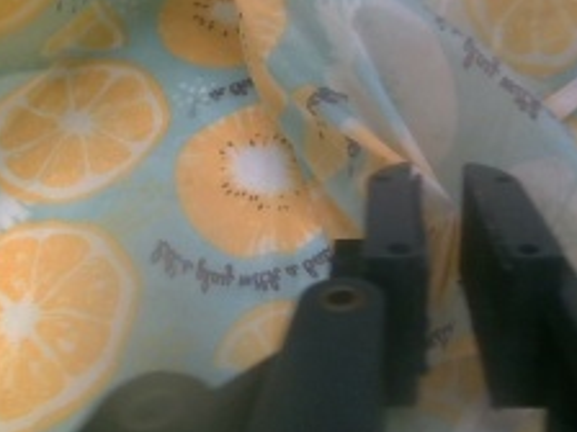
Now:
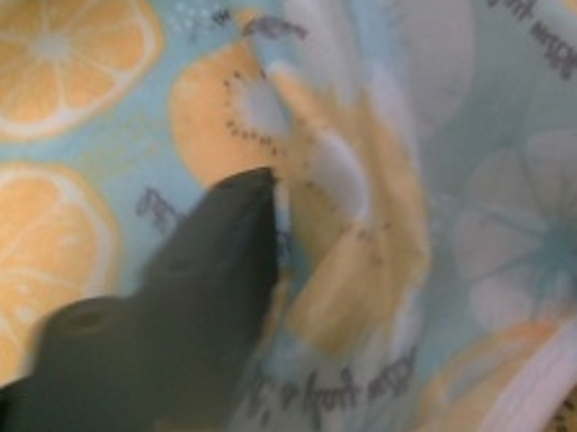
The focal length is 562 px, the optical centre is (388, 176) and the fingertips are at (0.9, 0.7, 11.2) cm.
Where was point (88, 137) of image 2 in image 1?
[110, 199]
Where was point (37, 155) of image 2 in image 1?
[69, 215]
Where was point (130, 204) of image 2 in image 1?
[146, 254]
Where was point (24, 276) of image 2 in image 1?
[64, 314]
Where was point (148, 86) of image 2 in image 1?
[157, 154]
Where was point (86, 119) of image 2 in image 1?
[108, 184]
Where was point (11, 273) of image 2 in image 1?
[54, 312]
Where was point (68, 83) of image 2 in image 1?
[92, 153]
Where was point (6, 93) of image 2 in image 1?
[41, 162]
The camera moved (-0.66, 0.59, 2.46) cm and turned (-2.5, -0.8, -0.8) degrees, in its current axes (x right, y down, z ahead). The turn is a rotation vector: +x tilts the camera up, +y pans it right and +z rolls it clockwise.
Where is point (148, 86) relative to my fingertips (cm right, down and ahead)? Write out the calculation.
Same point in image 1: (157, 154)
Lens distortion: small
Without the rotation = (157, 154) rotated by (2.5, 0.8, 0.8) degrees = (166, 126)
Parallax in y = 126 - 86 = 40 px
Pixels from centre = 126 - 176 = -50 px
Depth = (focal length × move down - pixels from centre × move ahead) / parallax = (562 × 0.59 - (-50) × 2.46) / 40 = (331.58 - (-123)) / 40 = 454.58 / 40 = 11.4 cm
Right of the camera = (x - centre x) × depth / focal length = (148 - 388) × 11.4 / 562 = -4.9 cm
Down from the camera = (y - centre y) × depth / focal length = (86 - 176) × 11.4 / 562 = -1.8 cm
From the fingertips = (right, down, depth) - fingertips = (-4.9, -1.8, 11.4) - (0.9, 0.7, 11.2) = (-5.8, -2.5, 0.2) cm
Between the fingers? no
